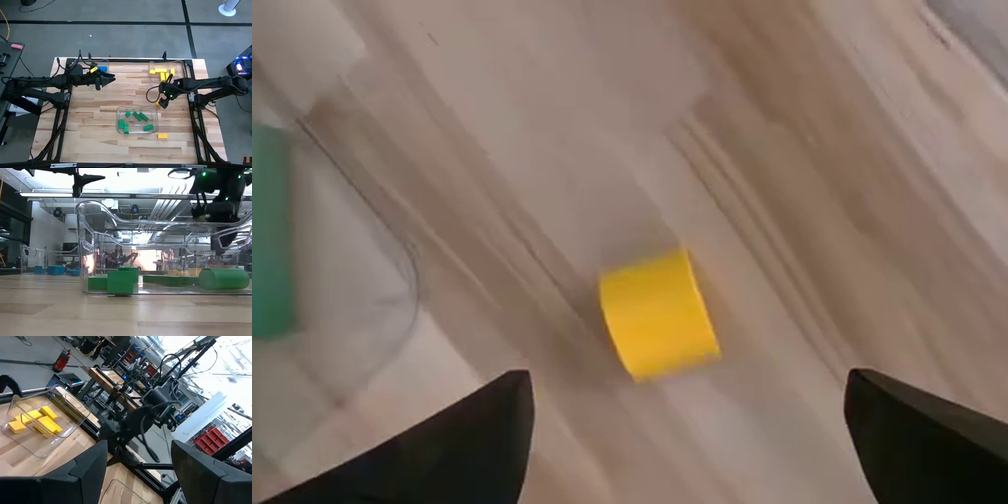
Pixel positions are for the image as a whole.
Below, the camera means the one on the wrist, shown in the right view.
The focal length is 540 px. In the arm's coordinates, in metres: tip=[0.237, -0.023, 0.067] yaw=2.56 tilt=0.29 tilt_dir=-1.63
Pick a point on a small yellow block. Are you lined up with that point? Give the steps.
Small yellow block: pixel (660, 315)
Going straight down, the gripper lands at: (710, 339)
Gap right in the picture ≈ -0.015 m
Gap up in the picture ≈ 0.007 m
Picture right, in the arm's axes = (cos(yaw), sin(yaw)) = (cos(2.56), sin(2.56)) = (-0.836, 0.549)
Picture up, in the arm's axes = (-sin(yaw), cos(yaw)) = (-0.549, -0.836)
Move = gap right × picture right + gap up × picture up = -0.015 × (-0.836, 0.549) + 0.007 × (-0.549, -0.836) = (0.009, -0.014) m
Goal = tip + move = (0.237, -0.023) + (0.009, -0.014) = (0.246, -0.037) m
Distance to move = √(0.009² + (-0.014)²) = 0.017 m
Lined up (within 0.02 m)? 0.017 < 0.02, so yes
